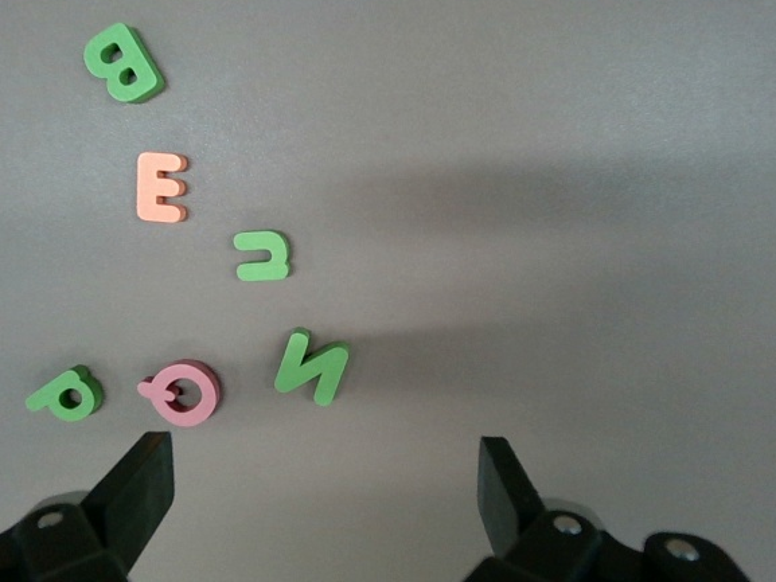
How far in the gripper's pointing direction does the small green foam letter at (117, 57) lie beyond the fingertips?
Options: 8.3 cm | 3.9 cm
8.3 cm
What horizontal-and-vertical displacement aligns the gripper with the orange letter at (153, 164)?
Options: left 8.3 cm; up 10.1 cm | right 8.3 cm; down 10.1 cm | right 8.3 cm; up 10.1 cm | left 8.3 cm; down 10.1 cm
left 8.3 cm; up 10.1 cm
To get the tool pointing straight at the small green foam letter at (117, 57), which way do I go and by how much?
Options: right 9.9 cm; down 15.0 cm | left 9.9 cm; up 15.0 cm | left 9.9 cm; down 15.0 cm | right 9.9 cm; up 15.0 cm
left 9.9 cm; up 15.0 cm
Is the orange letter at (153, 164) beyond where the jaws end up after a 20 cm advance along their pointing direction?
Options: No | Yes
No
